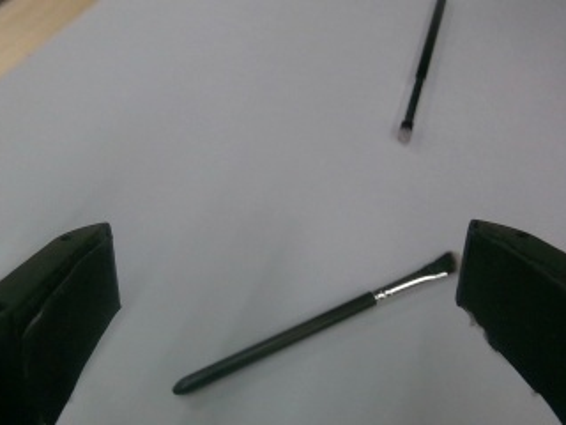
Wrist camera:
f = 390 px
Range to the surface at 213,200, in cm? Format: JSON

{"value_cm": 21.8}

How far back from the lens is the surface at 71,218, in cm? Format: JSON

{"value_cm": 20.7}

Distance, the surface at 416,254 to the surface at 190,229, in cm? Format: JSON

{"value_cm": 12.2}

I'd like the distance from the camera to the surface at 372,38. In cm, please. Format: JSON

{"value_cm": 29.0}

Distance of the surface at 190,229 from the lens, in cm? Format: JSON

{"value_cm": 20.8}

